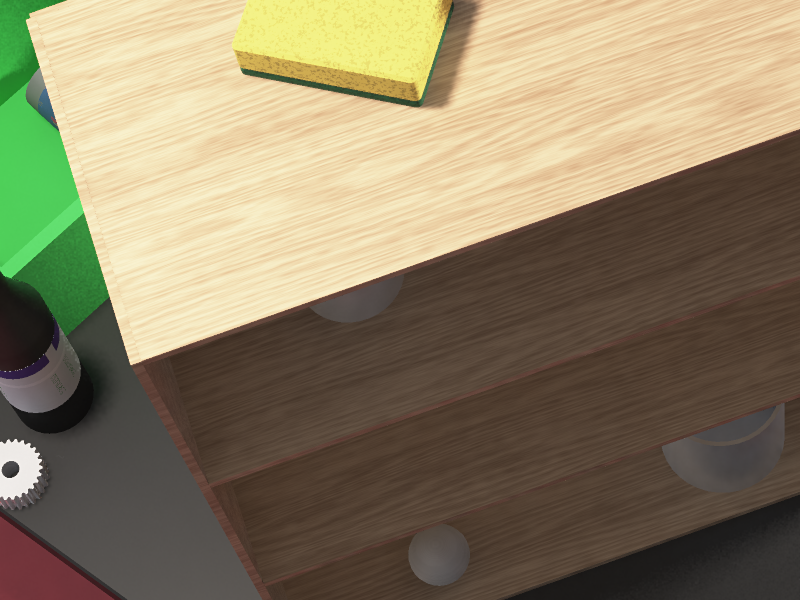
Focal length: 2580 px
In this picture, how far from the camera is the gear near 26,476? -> 1.87 metres
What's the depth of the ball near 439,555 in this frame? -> 1.77 metres
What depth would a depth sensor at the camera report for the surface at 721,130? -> 1.33 metres
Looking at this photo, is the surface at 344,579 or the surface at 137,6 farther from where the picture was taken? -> the surface at 344,579
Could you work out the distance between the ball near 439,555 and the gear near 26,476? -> 0.32 metres
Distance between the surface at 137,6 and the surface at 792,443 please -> 0.64 metres
